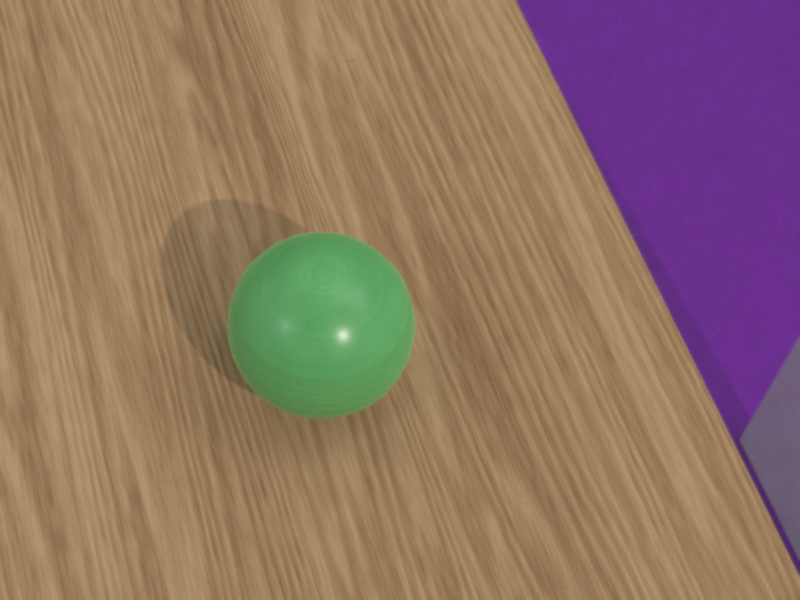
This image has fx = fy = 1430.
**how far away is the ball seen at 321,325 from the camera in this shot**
40.7 cm

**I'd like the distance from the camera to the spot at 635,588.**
42.6 cm

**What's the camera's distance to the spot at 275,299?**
41.0 cm

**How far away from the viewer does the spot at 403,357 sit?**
42.5 cm

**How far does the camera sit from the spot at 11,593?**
41.3 cm

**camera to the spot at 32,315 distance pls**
46.3 cm

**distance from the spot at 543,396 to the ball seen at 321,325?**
8.9 cm

